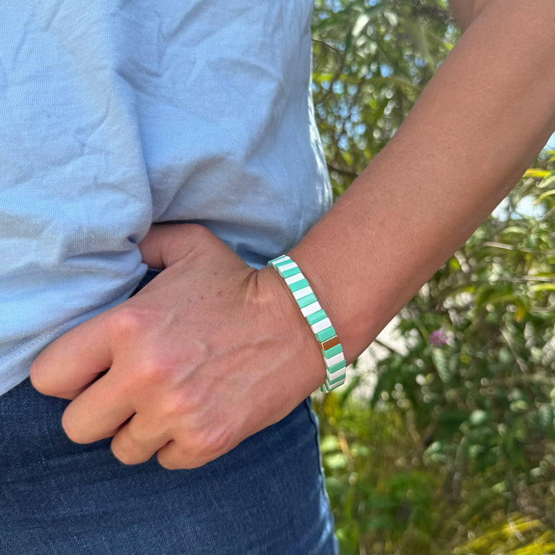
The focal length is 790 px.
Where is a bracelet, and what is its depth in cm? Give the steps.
Pixel: (315, 320)
Edge pixels: (283, 254), (343, 382)
Span in pixels = √((343 - 283)² + (382 - 254)²) = 141 px
Physical span ≈ 6.0 cm
Distance from the camera = focal length × physical span / span in pixels = 790 × 6.0 / 141 = 33.6 cm
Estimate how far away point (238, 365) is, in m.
0.33
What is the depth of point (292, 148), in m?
0.39
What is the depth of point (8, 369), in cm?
32.8
